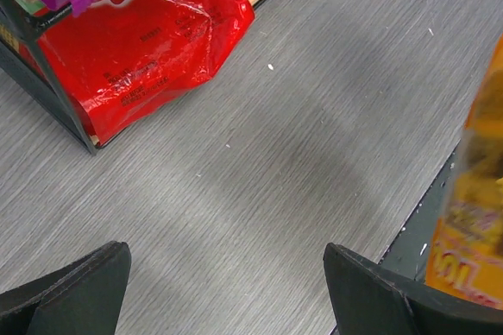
Operator: Distance the end effector must still advance to draw level with the red bag located at (122, 59)?
Robot: The red bag located at (122, 59) is 10.3 centimeters ahead.
Operator: how far the orange-yellow bag located at (468, 266) from gripper fingers
Robot: 12.1 centimeters, roughly.
Operator: is the red bag located at (122, 59) left of the jaws
Robot: yes
